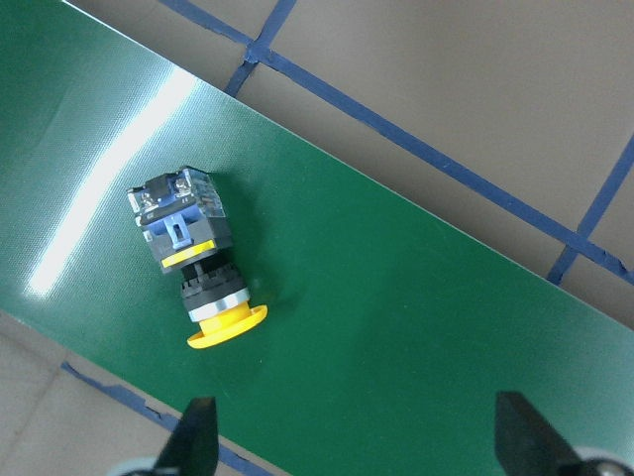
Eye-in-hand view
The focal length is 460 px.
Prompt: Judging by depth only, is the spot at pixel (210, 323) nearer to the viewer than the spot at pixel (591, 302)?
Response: Yes

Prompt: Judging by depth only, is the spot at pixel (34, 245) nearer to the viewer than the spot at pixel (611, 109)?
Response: Yes

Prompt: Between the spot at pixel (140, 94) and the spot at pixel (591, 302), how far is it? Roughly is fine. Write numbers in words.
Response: Thirty centimetres

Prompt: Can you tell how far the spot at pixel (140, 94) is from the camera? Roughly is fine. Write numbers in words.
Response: Twenty-three centimetres

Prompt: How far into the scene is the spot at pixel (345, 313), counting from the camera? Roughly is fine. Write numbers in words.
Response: Twenty-three centimetres

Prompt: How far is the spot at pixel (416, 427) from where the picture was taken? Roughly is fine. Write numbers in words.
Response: Twenty-four centimetres

